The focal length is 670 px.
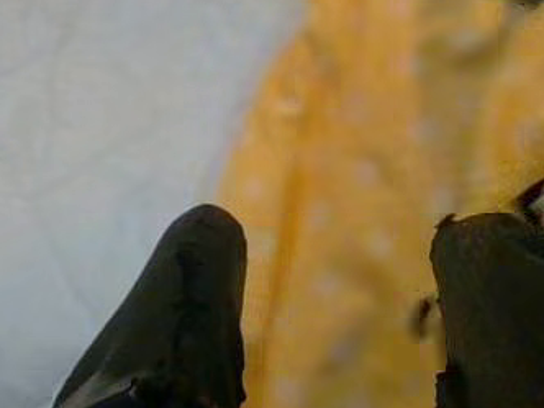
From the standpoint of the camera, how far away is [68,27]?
486 millimetres

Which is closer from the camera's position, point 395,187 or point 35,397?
point 395,187

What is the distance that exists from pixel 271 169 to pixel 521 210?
11.3cm

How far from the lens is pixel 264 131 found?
0.323 meters

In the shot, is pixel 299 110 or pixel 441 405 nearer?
pixel 441 405

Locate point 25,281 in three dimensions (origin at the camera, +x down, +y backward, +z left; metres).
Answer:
(0.040, -0.353, 0.130)

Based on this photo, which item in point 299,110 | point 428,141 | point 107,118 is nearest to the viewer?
point 428,141

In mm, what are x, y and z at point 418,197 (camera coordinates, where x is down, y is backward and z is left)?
(-2, -259, -57)

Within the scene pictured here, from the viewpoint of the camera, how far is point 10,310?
1.143ft

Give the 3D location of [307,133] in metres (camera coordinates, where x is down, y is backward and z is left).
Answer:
(-0.032, -0.307, -0.016)

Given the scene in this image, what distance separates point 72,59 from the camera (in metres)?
0.455

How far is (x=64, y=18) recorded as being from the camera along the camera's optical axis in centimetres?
49.3

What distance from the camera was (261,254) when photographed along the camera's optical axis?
295 millimetres

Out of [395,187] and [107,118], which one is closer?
[395,187]

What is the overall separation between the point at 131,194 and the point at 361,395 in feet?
0.561

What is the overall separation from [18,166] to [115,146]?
0.194ft

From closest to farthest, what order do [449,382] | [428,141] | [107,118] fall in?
[449,382] < [428,141] < [107,118]

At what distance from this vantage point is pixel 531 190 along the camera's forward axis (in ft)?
0.855

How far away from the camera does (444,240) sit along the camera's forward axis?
0.102 meters

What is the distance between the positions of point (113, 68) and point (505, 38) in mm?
263

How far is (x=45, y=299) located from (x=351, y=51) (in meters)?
0.199

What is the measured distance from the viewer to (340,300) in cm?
27.2
